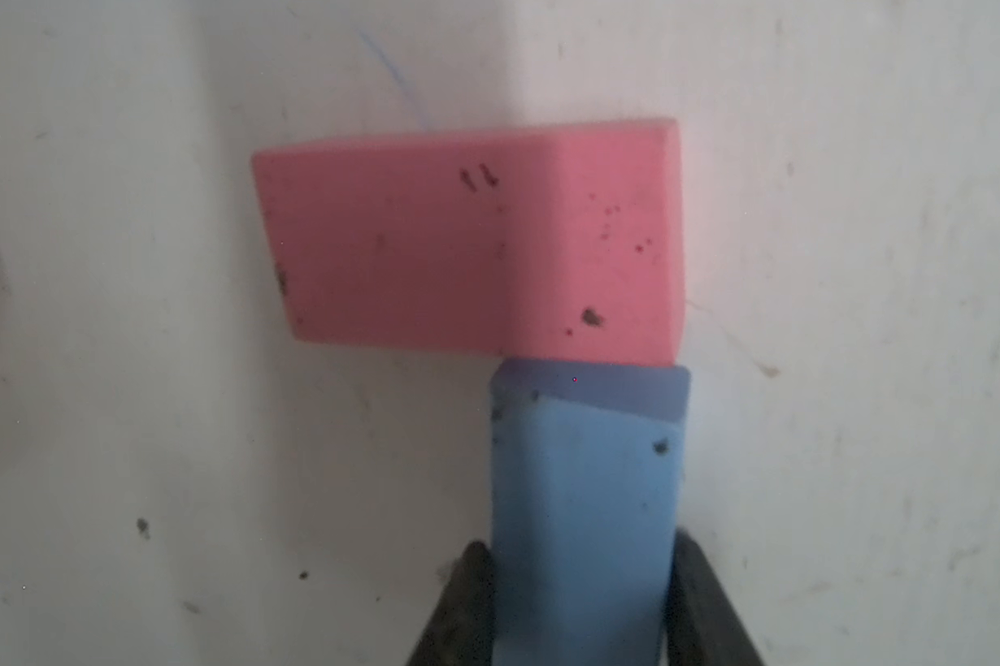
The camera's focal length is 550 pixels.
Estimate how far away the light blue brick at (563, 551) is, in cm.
8.2
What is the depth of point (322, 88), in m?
0.089
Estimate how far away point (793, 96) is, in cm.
7.0
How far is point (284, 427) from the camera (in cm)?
11.4
